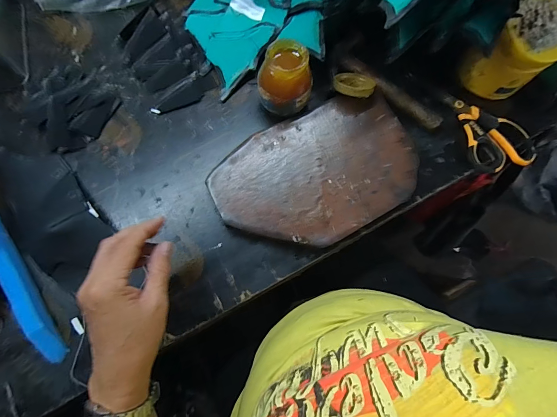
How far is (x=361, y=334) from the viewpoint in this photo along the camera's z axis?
0.315 metres

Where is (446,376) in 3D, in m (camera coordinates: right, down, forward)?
(0.118, 0.118, 0.219)

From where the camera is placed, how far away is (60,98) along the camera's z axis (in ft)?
1.323

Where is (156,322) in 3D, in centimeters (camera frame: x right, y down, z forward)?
(-10.9, 10.2, 28.0)

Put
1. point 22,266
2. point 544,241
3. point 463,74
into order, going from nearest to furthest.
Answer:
point 22,266
point 463,74
point 544,241

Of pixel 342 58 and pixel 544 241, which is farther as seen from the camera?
pixel 544 241

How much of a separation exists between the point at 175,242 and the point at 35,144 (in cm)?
23.5

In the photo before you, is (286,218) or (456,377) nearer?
(456,377)

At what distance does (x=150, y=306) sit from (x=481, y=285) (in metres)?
0.637

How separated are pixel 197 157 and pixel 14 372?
0.324m

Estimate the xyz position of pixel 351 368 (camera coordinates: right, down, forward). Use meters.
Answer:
(0.063, 0.138, 0.270)

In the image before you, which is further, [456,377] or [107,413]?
[107,413]

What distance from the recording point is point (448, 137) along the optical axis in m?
0.446

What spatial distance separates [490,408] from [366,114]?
13.81 inches

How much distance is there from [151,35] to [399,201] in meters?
0.413

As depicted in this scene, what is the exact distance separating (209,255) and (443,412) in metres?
0.279

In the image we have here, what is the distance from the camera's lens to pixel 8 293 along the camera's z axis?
34.6 cm

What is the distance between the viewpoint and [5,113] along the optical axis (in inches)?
16.84

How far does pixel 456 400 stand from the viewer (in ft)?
0.672

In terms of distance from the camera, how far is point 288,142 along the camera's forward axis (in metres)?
0.418

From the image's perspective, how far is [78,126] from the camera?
41.2cm

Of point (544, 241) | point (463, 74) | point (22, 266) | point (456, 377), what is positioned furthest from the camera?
point (544, 241)

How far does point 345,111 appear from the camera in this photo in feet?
1.429
